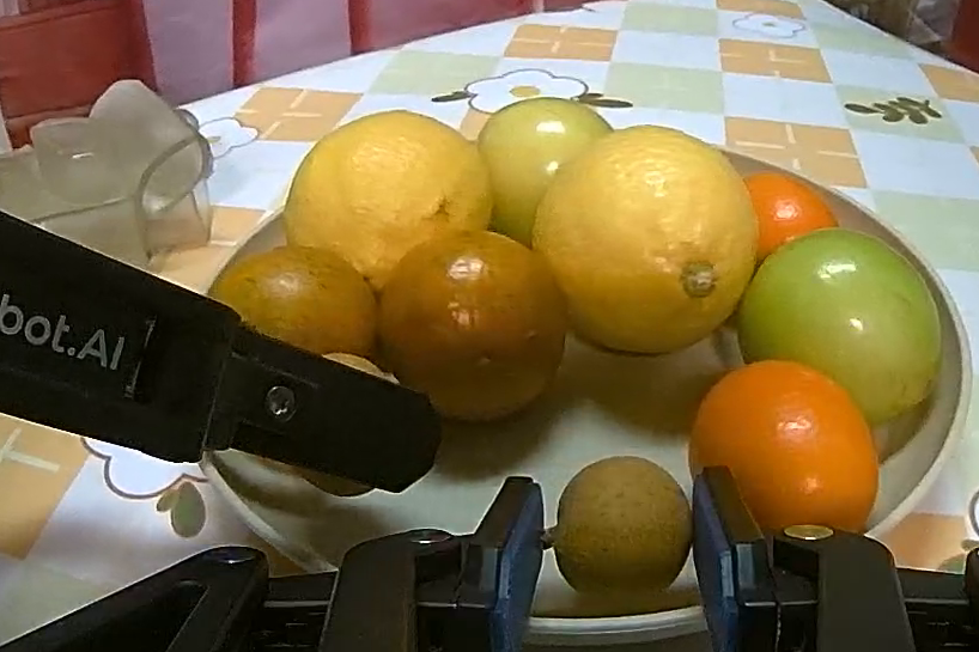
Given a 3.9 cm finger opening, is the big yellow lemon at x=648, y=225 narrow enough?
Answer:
no
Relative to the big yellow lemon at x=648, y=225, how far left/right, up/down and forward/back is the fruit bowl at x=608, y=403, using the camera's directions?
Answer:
left by 0.9 cm, then down by 4.3 cm, then forward by 2.4 cm
